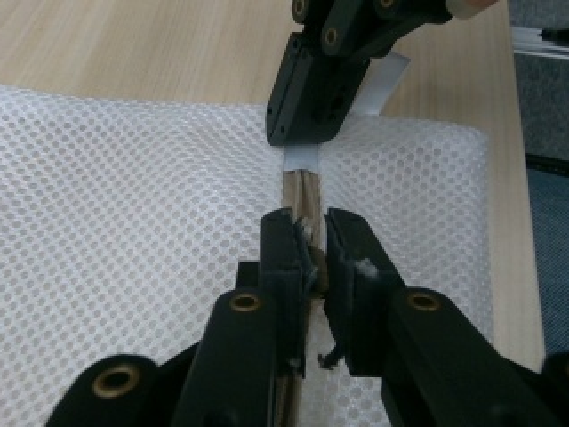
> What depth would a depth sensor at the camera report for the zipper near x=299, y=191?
approximately 14.3 cm
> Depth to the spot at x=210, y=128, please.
approximately 15.3 cm
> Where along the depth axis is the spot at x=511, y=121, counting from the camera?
approximately 16.4 cm
